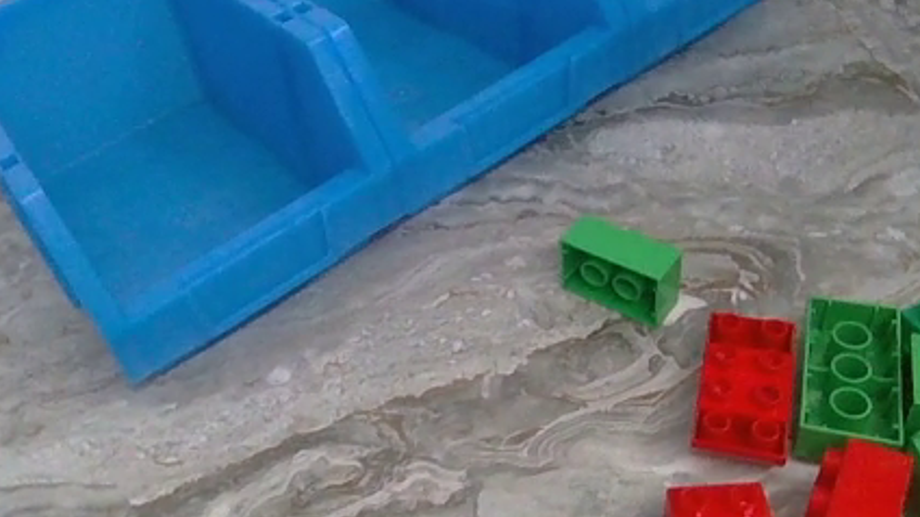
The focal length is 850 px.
width (the green lego at pixel column 623, row 270): 3.7 centimeters
foreground pick, the green lego at pixel column 623, row 270 vs the blue tray: The green lego
physical length of the green lego at pixel column 623, row 270: 5.3 centimeters
